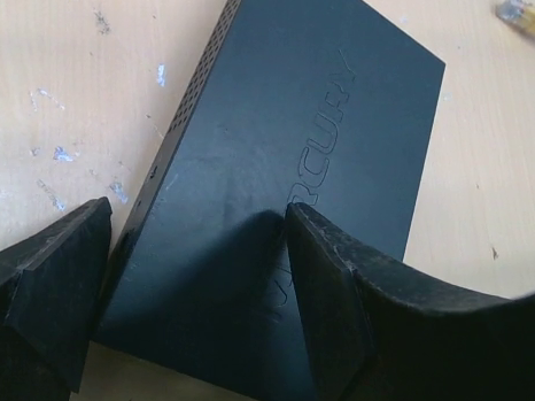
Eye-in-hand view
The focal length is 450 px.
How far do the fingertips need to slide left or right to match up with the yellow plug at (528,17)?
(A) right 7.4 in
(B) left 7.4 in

A

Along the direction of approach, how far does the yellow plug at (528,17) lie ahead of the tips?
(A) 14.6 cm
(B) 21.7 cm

A

